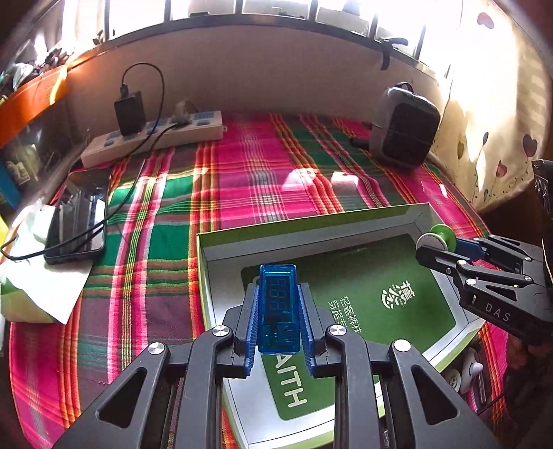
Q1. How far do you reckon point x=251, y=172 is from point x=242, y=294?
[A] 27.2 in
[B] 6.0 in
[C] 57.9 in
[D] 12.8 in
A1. B

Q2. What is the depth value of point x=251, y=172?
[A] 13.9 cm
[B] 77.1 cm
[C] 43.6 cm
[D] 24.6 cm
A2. D

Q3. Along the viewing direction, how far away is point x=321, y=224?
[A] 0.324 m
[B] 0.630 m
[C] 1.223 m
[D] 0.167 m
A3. D

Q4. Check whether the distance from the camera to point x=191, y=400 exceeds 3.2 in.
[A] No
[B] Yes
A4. A

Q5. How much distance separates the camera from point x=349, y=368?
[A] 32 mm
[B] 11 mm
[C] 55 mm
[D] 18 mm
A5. C

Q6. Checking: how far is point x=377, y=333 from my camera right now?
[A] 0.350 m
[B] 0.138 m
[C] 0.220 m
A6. B

